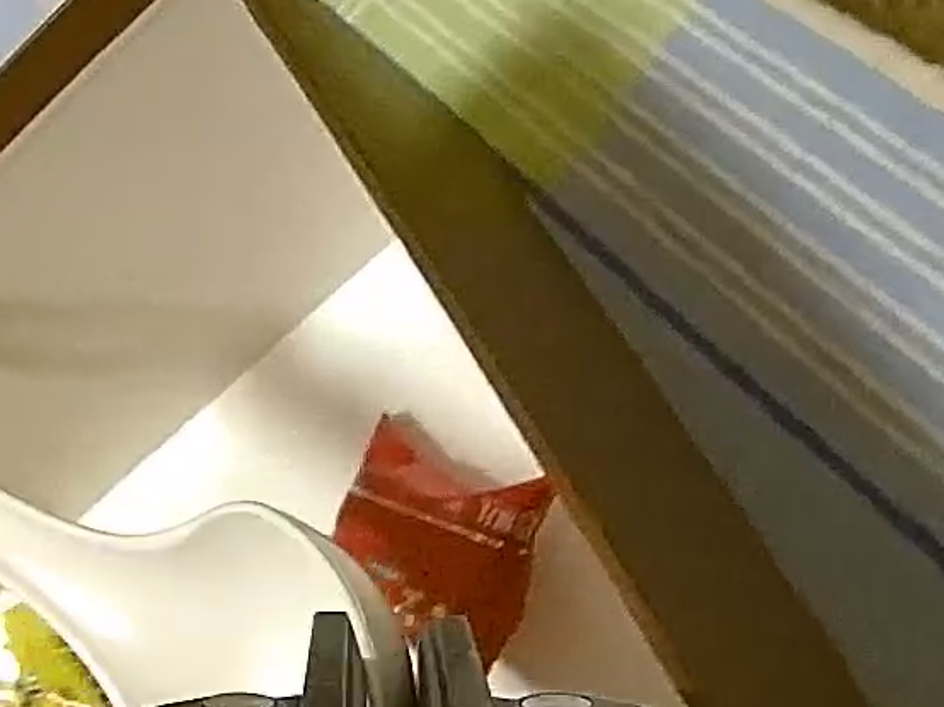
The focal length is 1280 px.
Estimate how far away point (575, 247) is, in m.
0.293
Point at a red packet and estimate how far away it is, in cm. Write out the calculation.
Pixel: (442, 544)
Endpoints: (344, 502), (528, 577)
Size in pixels = √((528 − 344)² + (577 − 502)²) = 199 px
Real size ≈ 4.0 cm
Distance = focal length × real size ÷ size in pixels = 1280 × 4.0 ÷ 199 = 25.7 cm
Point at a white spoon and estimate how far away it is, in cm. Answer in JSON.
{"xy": [186, 612], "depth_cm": 15.2}
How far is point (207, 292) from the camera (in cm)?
28.7
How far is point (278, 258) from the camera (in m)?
0.286
